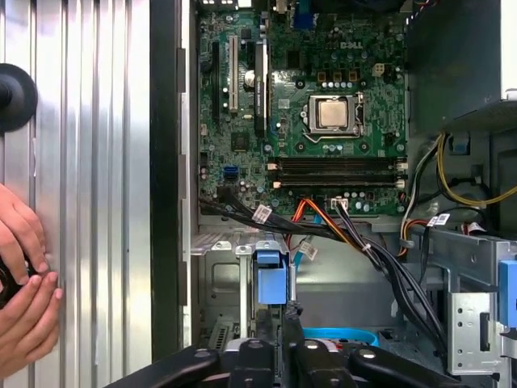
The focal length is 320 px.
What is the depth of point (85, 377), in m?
0.399
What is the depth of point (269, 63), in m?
0.314
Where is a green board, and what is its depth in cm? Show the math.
Position in the image: (343, 48)
Endpoints: (200, 111), (405, 115)
Size in pixels = √((405 - 200)² + (115 - 111)²) = 205 px
Actual size ≈ 24.2 cm
Depth = focal length × actual size / size in pixels = 320 × 24.2 / 205 = 37.8 cm
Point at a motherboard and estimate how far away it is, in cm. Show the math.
Position in the image: (302, 96)
Endpoints: (199, 113), (405, 113)
Size in pixels = 405 - 199 = 206 px
Actual size ≈ 24.3 cm
Depth = focal length × actual size / size in pixels = 320 × 24.3 / 206 = 37.7 cm
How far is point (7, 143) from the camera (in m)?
0.399
